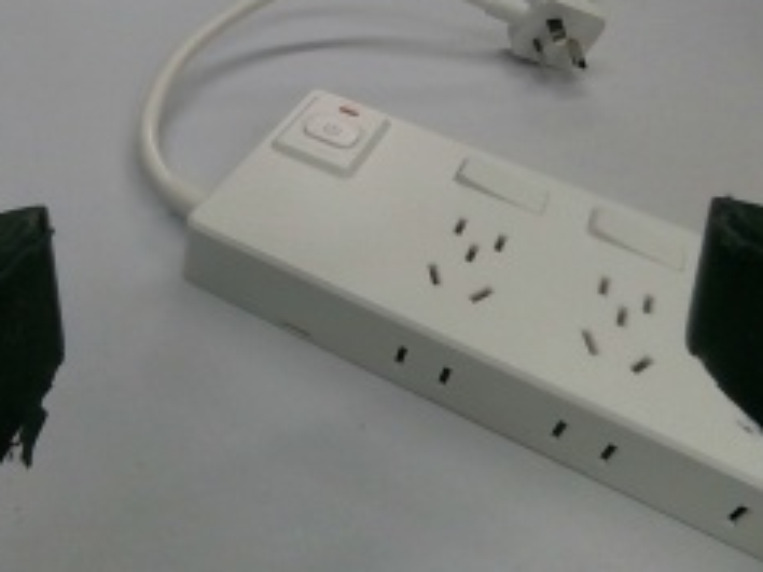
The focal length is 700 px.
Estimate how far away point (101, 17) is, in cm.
32.2
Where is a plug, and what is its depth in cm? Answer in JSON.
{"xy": [554, 30], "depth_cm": 32.0}
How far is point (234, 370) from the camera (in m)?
0.193
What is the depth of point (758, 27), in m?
0.408
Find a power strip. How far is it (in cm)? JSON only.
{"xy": [489, 282], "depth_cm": 19.6}
